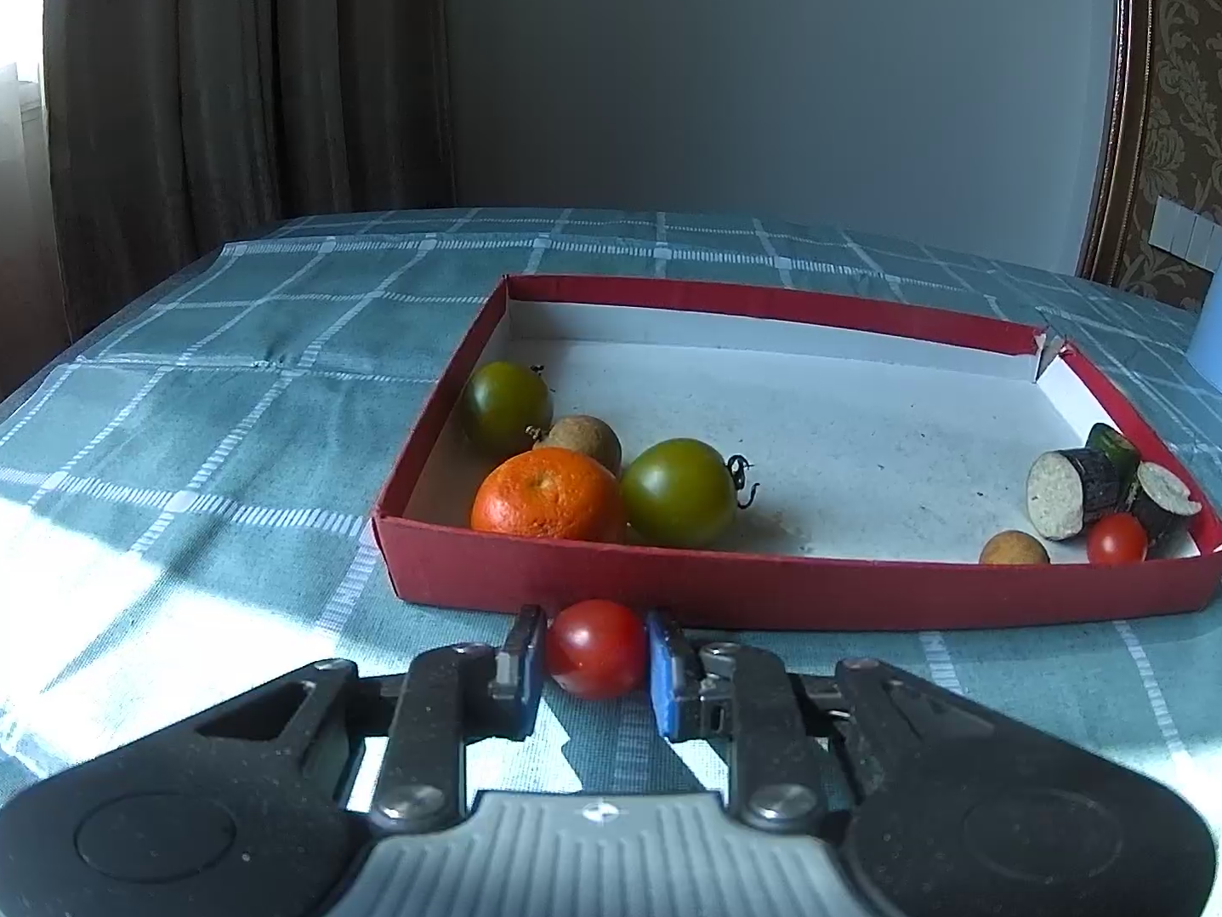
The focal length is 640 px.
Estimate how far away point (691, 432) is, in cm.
25.3
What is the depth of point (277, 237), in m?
0.52
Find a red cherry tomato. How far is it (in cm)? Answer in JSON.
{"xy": [599, 641], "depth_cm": 13.5}
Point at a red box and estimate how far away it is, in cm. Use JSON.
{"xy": [972, 423], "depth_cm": 27.2}
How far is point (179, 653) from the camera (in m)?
0.15
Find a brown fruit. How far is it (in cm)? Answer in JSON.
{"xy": [1009, 545], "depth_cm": 17.1}
